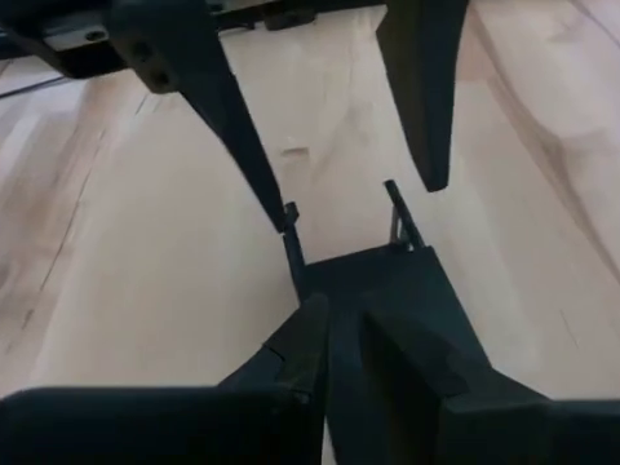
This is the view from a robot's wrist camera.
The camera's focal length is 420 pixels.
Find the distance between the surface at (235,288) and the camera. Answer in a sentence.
The surface at (235,288) sits 226 mm from the camera.
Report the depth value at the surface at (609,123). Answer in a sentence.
Looking through the camera, the surface at (609,123) is about 286 mm away.
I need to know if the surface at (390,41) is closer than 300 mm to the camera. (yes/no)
Yes.
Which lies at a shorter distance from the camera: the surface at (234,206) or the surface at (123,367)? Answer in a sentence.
Of the surface at (234,206) and the surface at (123,367), the shallower in depth is the surface at (123,367).
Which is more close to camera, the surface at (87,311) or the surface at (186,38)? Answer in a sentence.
Comparing the surface at (87,311) and the surface at (186,38), the smaller distance from the camera belongs to the surface at (186,38).
